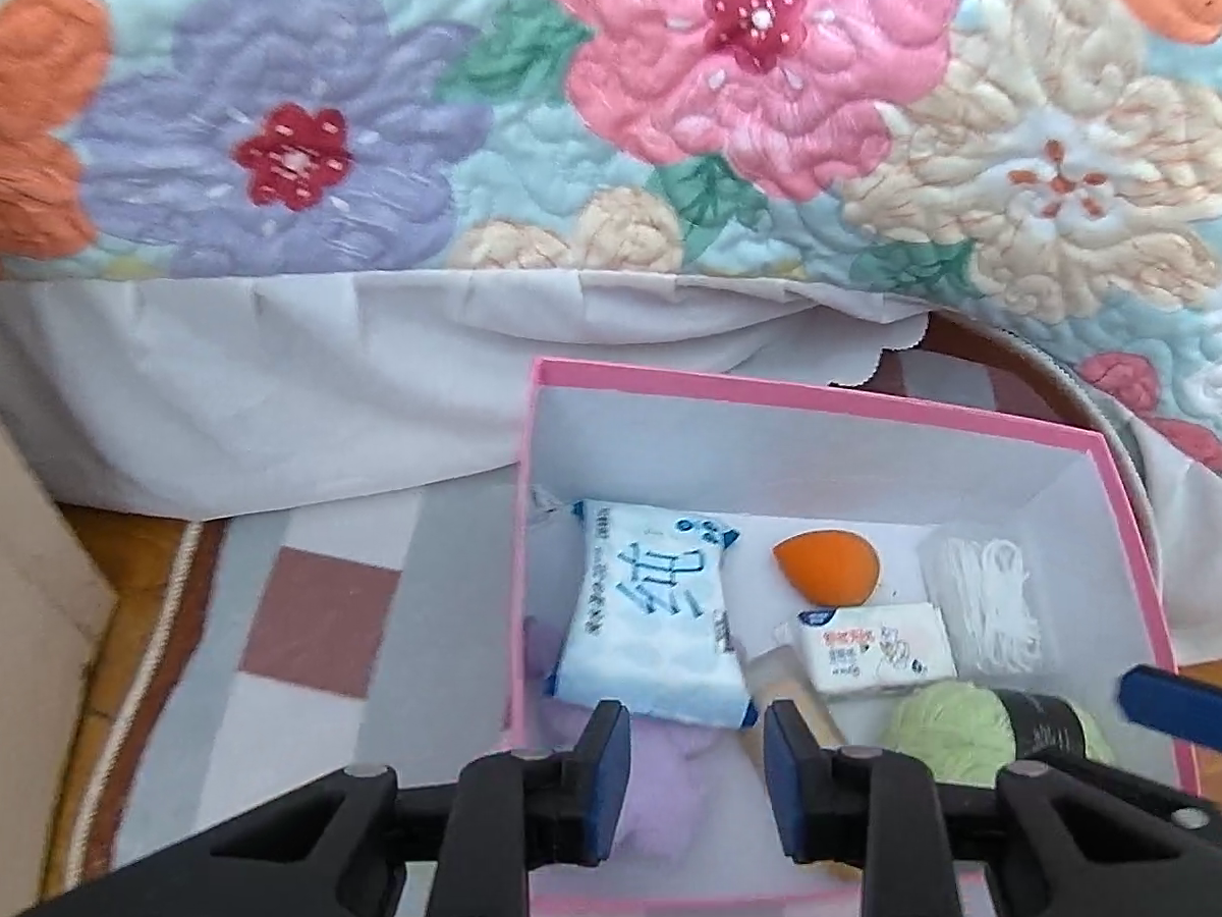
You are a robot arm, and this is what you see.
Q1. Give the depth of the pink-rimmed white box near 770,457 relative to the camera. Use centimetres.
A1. 36.1

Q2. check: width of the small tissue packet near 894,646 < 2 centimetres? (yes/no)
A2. No

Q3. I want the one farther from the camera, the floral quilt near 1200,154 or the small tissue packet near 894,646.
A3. small tissue packet

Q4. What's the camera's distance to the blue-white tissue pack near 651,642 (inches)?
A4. 12.2

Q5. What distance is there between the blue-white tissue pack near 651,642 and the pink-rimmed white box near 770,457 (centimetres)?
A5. 11.1

